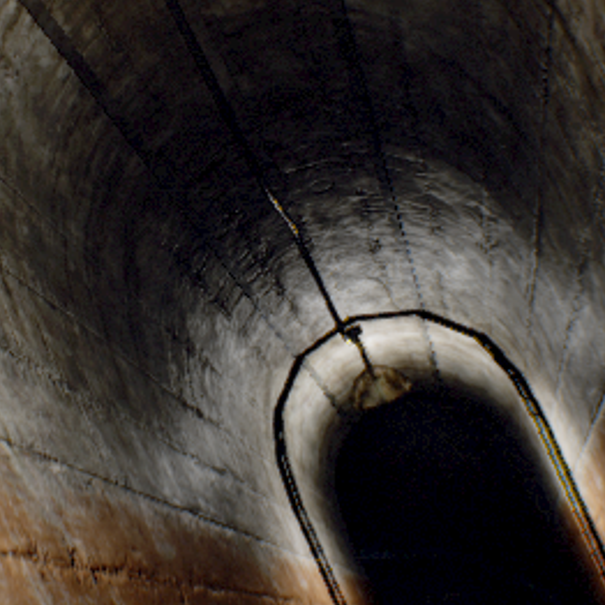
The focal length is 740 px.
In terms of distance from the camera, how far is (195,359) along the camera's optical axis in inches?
147

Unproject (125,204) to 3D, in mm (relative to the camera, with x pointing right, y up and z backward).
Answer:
(-701, 393, -2807)

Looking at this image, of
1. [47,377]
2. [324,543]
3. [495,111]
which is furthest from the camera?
[324,543]

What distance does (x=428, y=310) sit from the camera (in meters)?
5.01

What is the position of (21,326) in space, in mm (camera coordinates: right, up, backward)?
(-847, -69, -2136)

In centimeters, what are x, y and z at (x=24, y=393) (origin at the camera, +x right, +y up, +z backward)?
(-79, -25, -202)

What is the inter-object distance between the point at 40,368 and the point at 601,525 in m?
3.83

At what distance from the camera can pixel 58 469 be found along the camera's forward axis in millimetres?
2068

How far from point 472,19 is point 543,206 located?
85cm

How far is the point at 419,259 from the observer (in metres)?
4.28

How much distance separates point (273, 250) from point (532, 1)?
2107 mm

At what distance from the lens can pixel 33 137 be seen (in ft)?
7.29

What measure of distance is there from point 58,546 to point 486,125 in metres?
1.99

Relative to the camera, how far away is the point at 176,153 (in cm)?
285

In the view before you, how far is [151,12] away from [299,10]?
0.51 meters

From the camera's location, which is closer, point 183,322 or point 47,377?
point 47,377

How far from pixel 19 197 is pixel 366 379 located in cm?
344

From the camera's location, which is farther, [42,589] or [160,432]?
[160,432]

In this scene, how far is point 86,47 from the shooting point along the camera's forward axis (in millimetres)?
2207

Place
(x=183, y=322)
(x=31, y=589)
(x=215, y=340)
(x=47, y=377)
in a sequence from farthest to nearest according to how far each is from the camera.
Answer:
1. (x=215, y=340)
2. (x=183, y=322)
3. (x=47, y=377)
4. (x=31, y=589)

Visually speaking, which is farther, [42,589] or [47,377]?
[47,377]

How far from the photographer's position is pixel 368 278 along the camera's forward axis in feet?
14.9

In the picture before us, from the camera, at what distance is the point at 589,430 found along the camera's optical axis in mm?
3979
